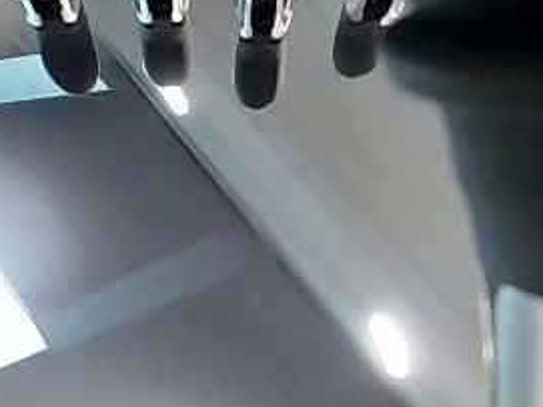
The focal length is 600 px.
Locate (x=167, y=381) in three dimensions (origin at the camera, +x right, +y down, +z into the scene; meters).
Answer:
(-0.236, 0.404, 1.318)

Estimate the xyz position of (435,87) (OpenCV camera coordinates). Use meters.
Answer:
(0.017, -0.012, 0.068)

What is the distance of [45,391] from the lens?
1.236 meters

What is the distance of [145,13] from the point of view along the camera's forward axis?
0.180 metres

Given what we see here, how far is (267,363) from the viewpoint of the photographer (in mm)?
1409

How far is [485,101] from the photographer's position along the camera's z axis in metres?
0.066

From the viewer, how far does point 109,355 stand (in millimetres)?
1325

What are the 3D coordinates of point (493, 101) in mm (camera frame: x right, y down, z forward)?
(22, -10, 66)

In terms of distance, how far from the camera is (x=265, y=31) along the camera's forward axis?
0.176 meters

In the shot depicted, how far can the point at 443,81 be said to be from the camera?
67 millimetres

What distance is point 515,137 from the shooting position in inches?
2.68

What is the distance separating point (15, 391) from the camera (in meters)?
1.221
